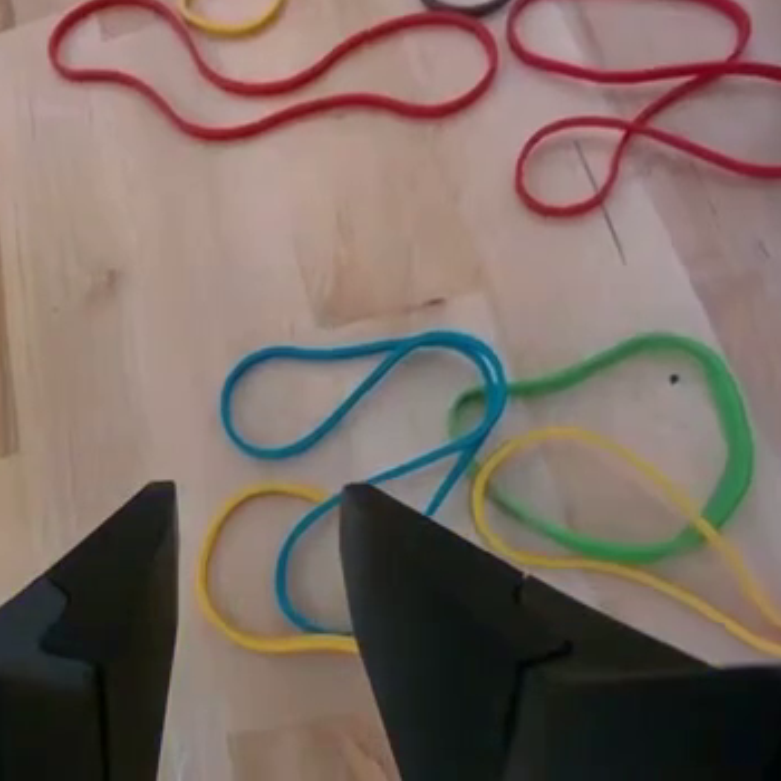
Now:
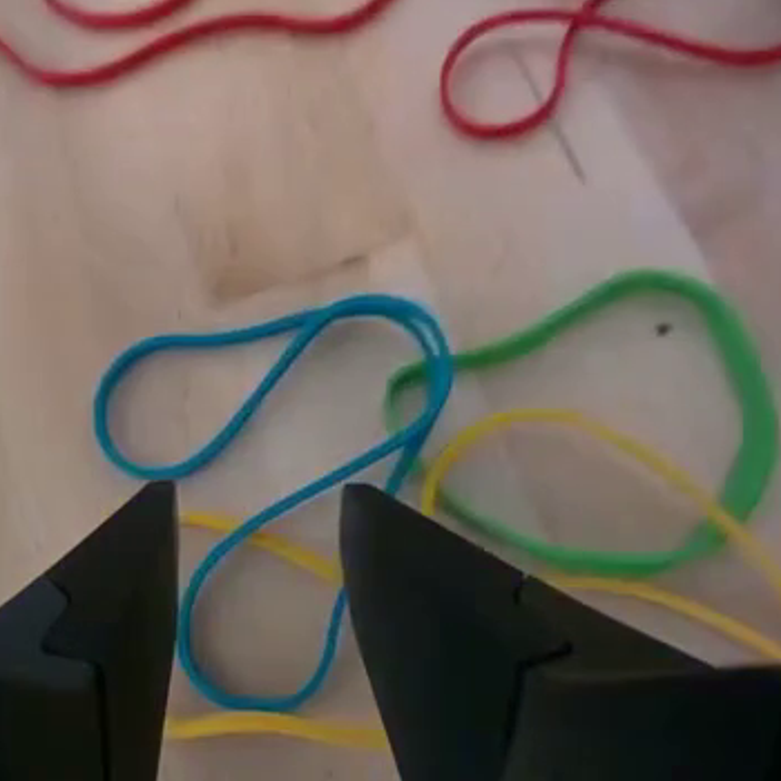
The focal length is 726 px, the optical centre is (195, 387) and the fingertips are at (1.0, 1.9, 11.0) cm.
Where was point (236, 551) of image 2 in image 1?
[325, 517]
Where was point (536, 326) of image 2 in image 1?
[575, 367]
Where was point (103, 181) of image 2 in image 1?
[237, 220]
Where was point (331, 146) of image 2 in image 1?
[423, 209]
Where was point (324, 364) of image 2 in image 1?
[406, 381]
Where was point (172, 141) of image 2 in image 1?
[295, 193]
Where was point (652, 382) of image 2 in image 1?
[661, 419]
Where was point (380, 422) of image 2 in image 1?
[445, 430]
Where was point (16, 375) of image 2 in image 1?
[158, 367]
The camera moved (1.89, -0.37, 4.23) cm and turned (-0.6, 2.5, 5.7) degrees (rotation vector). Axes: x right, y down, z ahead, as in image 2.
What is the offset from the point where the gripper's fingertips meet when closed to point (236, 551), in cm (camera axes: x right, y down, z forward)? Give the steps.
Same point in image 1: (325, 517)
Lens distortion: small
Without the rotation = (325, 517) rotated by (0.6, -2.5, -5.7) degrees = (304, 496)
Parallax in x = 304 − 236 = 68 px
Pixels from centre = 304 − 195 = 109 px
Depth = (focal length × move right − pixels from centre × move ahead) / parallax = (726 × 1.89 − 109 × 4.23) / 68 = (1372.14 − 461.07) / 68 = 911.07 / 68 = 13.4 cm
Right of the camera = (x − centre x) × depth / focal length = (236 − 195) × 13.4 / 726 = 0.8 cm
Down from the camera = (y − centre y) × depth / focal length = (551 − 387) × 13.4 / 726 = 3.0 cm
Offset = (right, down, depth) − fingertips = (0.8, 3.0, 13.4) − (1.0, 1.9, 11.0) = (-0.2, 1.1, 2.4) cm
Would closing now pinch that exact spot? no
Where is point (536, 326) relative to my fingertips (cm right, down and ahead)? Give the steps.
Same point in image 1: (575, 367)
Lens distortion: small
Without the rotation = (575, 367) rotated by (0.6, -2.5, -5.7) degrees = (532, 325)
Parallax in x = 532 − 536 = -4 px, too small to triangulate
Estimated depth ≈ 13.3 cm
Right of the camera = (x − centre x) × depth / focal length = (536 − 195) × 13.3 / 726 = 6.2 cm
Down from the camera = (y − centre y) × depth / focal length = (326 − 387) × 13.3 / 726 = -1.1 cm
Offset = (right, down, depth) − fingertips = (6.2, -1.1, 13.3) − (1.0, 1.9, 11.0) = (5.2, -3.0, 2.3) cm
Would closing now pinch that exact spot? no
